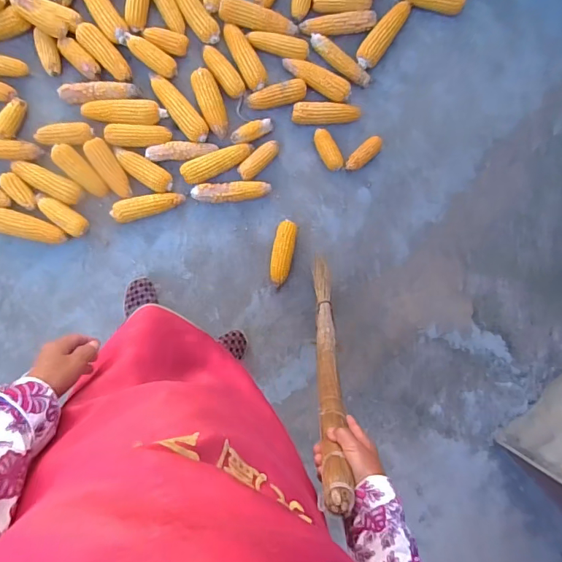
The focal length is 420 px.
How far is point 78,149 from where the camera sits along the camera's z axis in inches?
42.03

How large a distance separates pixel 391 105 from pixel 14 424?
47.95 inches

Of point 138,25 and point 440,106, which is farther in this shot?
point 440,106

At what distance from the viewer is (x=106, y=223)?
3.754 feet

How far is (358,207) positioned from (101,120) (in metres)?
0.751

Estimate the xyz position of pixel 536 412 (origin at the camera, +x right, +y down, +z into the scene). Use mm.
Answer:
(704, 357, 1243)

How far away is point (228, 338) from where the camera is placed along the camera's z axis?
1.163 m

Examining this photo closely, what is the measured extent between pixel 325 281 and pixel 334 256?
0.625 feet

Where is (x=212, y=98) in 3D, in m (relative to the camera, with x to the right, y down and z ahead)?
(-0.185, -0.496, 1.103)

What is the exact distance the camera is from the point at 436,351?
1266mm

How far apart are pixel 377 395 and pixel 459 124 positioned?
81.6cm

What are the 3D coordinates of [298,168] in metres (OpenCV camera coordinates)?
(0.048, -0.324, 1.193)

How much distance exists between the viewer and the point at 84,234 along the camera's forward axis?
3.672 ft

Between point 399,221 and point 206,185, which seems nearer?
point 206,185

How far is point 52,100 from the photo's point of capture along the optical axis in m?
1.091

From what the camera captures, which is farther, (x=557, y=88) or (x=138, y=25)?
(x=557, y=88)

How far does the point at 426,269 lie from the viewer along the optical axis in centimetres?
124.9

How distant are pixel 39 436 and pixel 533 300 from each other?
1286 mm

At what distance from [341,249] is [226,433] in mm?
892

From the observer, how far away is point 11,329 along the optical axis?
1126 mm

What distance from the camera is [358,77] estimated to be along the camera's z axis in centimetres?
117.7
